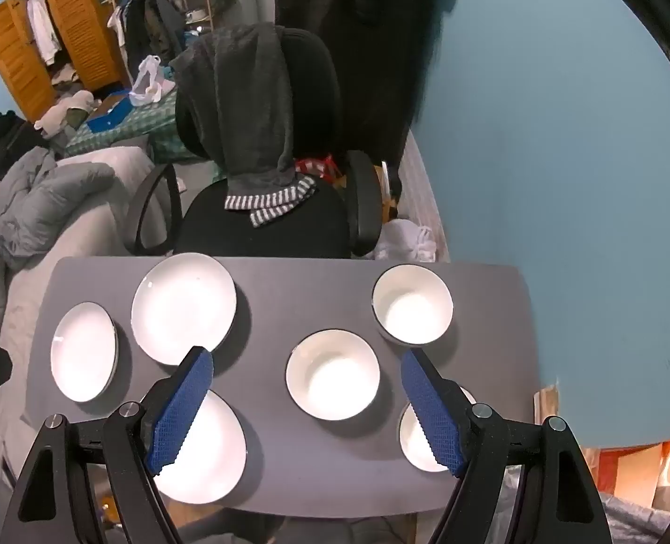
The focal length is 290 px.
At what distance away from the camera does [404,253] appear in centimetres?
85.1

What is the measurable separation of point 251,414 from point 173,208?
64.7 centimetres

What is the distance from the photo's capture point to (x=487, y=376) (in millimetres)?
372

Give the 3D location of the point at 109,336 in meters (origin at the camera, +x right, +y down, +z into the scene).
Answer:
(-0.357, 0.102, 0.349)

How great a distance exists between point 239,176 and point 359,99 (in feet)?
1.707

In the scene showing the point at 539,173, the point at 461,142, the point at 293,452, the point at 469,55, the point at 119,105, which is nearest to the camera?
the point at 293,452

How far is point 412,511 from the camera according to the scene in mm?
281

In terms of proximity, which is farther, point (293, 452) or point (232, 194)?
point (232, 194)

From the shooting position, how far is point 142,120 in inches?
44.51

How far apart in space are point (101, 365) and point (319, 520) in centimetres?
40.5

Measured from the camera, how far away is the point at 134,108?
118.9 centimetres

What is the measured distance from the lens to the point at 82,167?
0.694 m

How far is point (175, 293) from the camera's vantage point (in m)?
0.397

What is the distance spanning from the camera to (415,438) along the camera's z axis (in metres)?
0.285

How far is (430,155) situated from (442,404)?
0.945 m

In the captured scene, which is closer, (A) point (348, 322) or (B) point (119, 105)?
(A) point (348, 322)

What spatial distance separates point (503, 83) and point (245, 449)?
760 millimetres

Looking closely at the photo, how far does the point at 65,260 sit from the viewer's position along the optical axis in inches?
16.43

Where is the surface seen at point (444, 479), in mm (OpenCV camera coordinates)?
(159, 283, 302)

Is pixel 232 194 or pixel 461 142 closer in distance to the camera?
pixel 461 142

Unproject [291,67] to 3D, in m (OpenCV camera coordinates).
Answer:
(-0.091, -0.491, 0.561)

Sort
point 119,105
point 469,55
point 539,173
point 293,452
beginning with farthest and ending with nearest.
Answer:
point 119,105 → point 469,55 → point 539,173 → point 293,452

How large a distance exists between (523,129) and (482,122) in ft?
0.510
